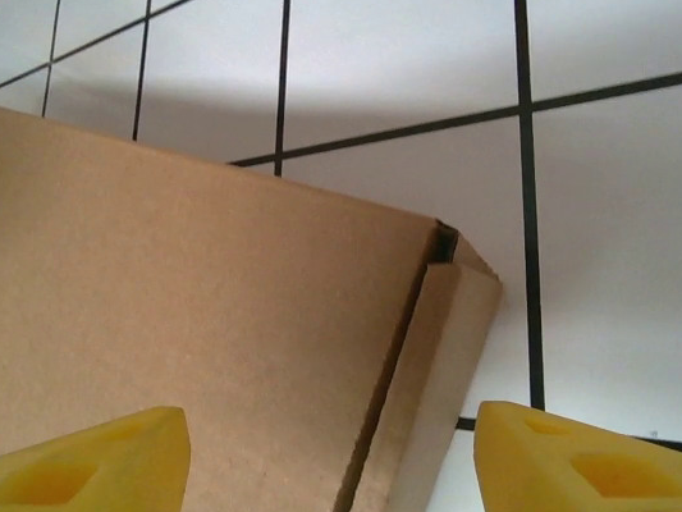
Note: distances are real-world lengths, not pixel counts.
Input: Length of the straight line joining the spot at 332,332 and the spot at 443,132?
Output: 89mm.
Input: Work out how far the spot at 332,332 is from the camera's viewpoint.
Output: 128mm.
Input: does the camera sit more than 80mm from the spot at 472,336
Output: Yes.
Input: Please tell me the depth of the spot at 200,260 as seen from the camera.
Output: 155mm.
Input: How far into the scene is the spot at 494,87, counting from the camera?
Output: 171mm.
Input: What distance separates the spot at 105,272 from the camera?
Output: 177mm.
Input: I want to know how far the spot at 443,132 is from the camera.
Output: 178mm.
